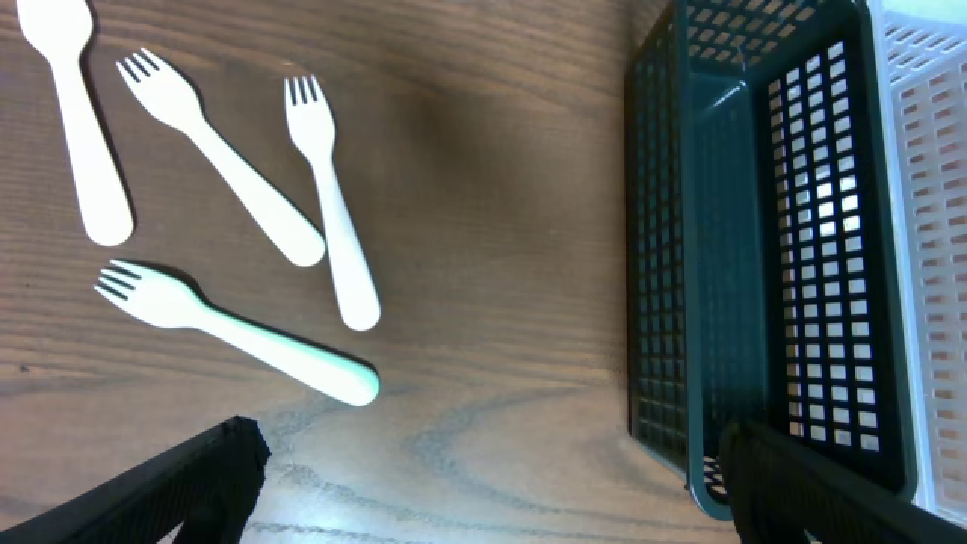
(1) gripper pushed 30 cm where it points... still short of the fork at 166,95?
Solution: No
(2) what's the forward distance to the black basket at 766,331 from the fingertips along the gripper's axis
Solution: 20.9 cm
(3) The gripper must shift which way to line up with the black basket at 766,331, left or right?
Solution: Right
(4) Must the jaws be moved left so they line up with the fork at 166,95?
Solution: Yes
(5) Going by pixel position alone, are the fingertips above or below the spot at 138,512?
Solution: Above
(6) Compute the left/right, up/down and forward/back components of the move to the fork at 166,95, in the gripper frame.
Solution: Left 18.0 cm, up 4.2 cm, forward 21.8 cm
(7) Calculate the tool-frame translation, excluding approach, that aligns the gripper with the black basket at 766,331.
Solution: Right 18.9 cm, down 10.8 cm
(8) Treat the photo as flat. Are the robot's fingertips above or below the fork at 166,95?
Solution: Below
